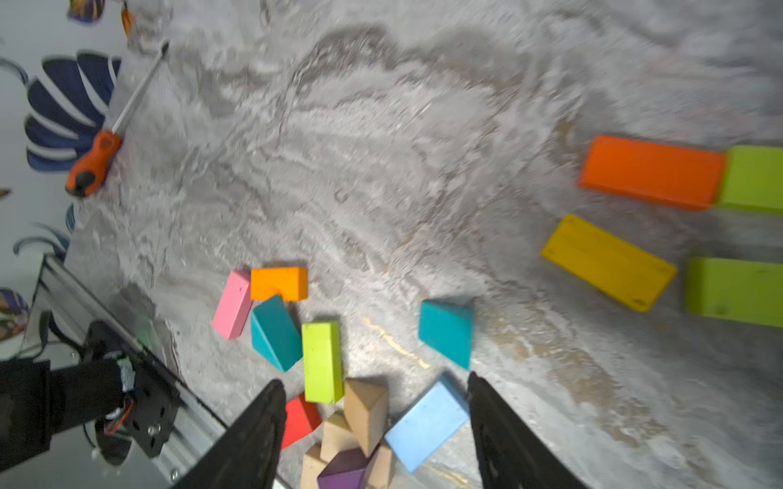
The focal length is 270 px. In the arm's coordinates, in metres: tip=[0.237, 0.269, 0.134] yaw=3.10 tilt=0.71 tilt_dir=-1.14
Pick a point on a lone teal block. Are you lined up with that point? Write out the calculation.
Lone teal block: pixel (445, 332)
Going straight down, the gripper lands at: (436, 340)
Offset right in the picture ≈ 0.008 m
Offset up in the picture ≈ 0.006 m
Picture right, in the arm's axes = (cos(yaw), sin(yaw)) = (cos(3.10), sin(3.10)) = (-0.999, 0.042)
Picture up, in the arm's axes = (-sin(yaw), cos(yaw)) = (-0.042, -0.999)
Move = offset right · picture right + offset up · picture up = 0.008 · (-0.999, 0.042) + 0.006 · (-0.042, -0.999) = (-0.008, -0.006) m
Target = tip + move = (0.237, 0.269) + (-0.008, -0.006) = (0.229, 0.263) m
Distance to move = √((-0.008)² + (-0.006)²) = 0.010 m
Lined up (within 0.02 m)? 0.010 < 0.02, so yes
